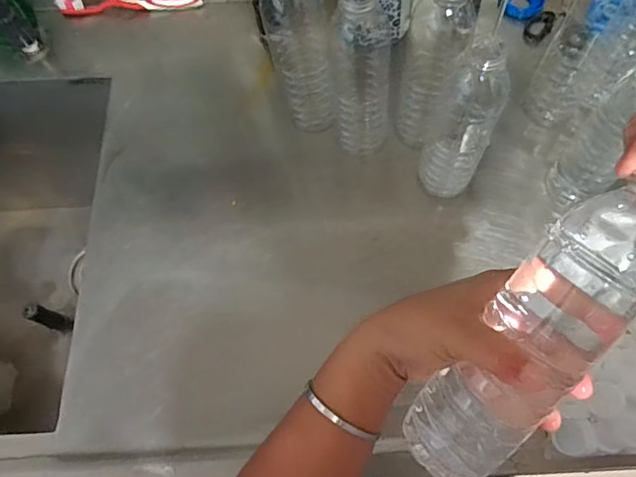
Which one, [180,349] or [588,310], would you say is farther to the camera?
[180,349]

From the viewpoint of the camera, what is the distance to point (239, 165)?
1.957ft

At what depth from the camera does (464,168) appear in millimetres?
509

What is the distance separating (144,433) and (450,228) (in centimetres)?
38.8

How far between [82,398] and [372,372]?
1.125 ft

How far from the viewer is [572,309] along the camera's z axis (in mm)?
264

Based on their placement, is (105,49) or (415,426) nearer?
(415,426)

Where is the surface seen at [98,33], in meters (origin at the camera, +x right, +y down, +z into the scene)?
(-0.291, -0.273, 0.689)

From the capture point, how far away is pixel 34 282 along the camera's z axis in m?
0.954

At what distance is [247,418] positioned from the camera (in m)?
0.490

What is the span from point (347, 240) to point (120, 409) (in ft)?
0.955

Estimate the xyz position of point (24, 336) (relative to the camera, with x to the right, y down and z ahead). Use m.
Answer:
(-0.508, 0.172, 0.883)

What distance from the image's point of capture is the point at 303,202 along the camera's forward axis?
583 millimetres

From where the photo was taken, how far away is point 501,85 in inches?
15.59

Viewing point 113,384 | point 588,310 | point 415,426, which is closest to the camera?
point 588,310

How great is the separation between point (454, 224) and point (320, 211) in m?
0.158

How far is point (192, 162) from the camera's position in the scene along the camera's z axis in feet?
1.880

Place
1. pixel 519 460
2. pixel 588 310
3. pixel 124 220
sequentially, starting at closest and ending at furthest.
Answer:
pixel 588 310
pixel 519 460
pixel 124 220

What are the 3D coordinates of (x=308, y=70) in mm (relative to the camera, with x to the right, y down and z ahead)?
(-9, -173, 513)

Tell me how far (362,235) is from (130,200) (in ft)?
0.857

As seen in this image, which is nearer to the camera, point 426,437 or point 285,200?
point 426,437

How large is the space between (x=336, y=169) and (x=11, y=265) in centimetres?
70.5

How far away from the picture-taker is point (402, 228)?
56.0 centimetres
